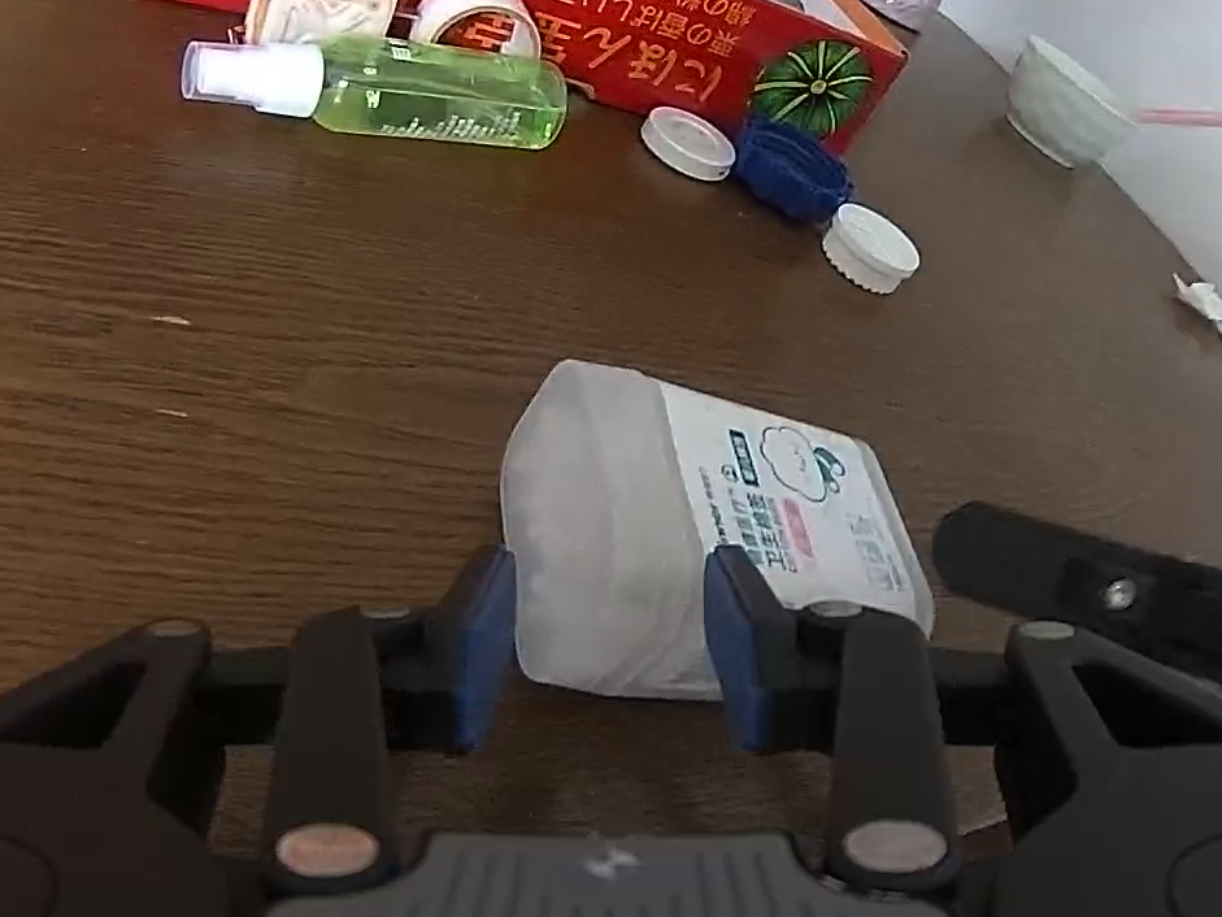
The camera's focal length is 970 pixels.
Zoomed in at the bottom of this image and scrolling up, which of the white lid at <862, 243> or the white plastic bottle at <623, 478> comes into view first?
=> the white plastic bottle
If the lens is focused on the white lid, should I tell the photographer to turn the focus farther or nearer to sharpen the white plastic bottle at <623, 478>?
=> nearer
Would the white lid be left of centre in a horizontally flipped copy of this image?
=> yes
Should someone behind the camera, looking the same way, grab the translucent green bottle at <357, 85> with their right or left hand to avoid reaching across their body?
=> left
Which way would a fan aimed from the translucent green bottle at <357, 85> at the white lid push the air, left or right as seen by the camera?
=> right
